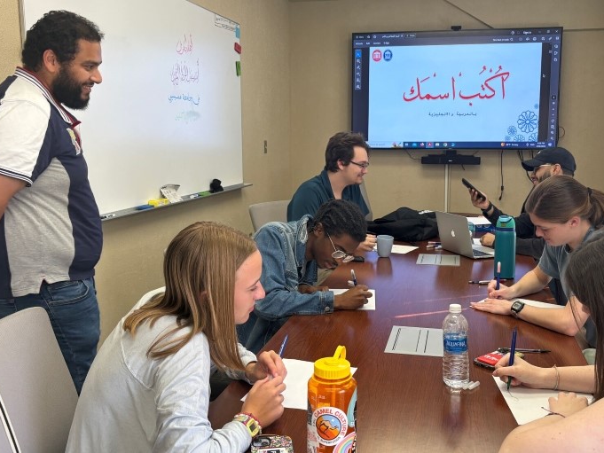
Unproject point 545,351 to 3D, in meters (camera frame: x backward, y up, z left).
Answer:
(-1.56, -0.35, -0.68)

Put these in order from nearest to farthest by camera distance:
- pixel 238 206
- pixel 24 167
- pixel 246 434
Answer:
pixel 246 434, pixel 24 167, pixel 238 206

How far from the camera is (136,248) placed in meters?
3.15

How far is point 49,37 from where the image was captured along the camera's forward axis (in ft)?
6.15

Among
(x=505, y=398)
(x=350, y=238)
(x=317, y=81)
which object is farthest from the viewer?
(x=317, y=81)

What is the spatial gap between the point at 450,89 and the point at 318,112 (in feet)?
4.12

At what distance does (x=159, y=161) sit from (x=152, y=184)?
142 mm

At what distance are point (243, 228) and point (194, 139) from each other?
1.06 metres

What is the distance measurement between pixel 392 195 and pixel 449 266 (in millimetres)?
2854

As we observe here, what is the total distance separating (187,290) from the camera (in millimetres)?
1166

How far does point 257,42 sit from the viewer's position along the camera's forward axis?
15.2 ft

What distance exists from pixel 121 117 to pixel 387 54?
2974mm

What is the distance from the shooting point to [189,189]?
11.8ft

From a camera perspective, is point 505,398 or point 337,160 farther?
point 337,160

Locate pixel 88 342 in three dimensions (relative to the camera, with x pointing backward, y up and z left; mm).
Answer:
(-1968, -391, 717)

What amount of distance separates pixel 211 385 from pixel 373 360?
1.64 ft

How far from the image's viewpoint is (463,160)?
16.8 feet

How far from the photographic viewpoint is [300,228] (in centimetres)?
209

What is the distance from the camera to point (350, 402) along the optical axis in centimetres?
97

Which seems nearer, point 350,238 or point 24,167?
point 24,167

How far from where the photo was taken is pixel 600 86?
4.90 m

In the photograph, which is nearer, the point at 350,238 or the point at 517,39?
the point at 350,238

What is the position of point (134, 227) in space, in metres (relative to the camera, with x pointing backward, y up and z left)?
(-3.12, 0.00, 0.90)
